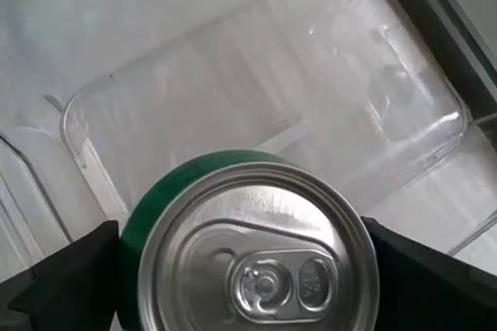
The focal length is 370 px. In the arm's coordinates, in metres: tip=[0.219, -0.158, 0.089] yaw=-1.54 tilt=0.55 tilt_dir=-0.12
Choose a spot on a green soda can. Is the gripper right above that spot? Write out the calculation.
Green soda can: at (249, 274)
Going straight down, the gripper lands at: (239, 234)
Gap right in the image ≈ -0.004 m
Gap up in the image ≈ -0.009 m
Image right, in the arm's axes = (cos(yaw), sin(yaw)) = (cos(-1.54), sin(-1.54)) = (0.031, -1.000)
Image up, in the arm's axes = (-sin(yaw), cos(yaw)) = (1.000, 0.031)
Move = gap right · image right + gap up · image up = -0.004 · (0.031, -1.000) + (-0.009) · (1.000, 0.031) = (-0.009, 0.004) m
Goal = tip + move = (0.219, -0.158) + (-0.009, 0.004) = (0.210, -0.154) m
Distance to move = √((-0.009)² + 0.004²) = 0.010 m
Lined up (within 0.02 m)? 0.010 < 0.02, so yes
